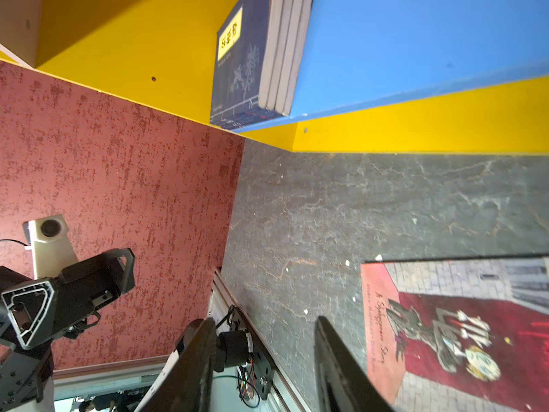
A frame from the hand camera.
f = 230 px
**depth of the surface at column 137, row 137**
61.3cm.

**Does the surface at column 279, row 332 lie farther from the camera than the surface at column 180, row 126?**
Nope.

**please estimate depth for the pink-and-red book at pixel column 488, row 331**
20.0cm.

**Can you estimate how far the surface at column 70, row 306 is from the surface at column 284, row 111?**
35.0cm.

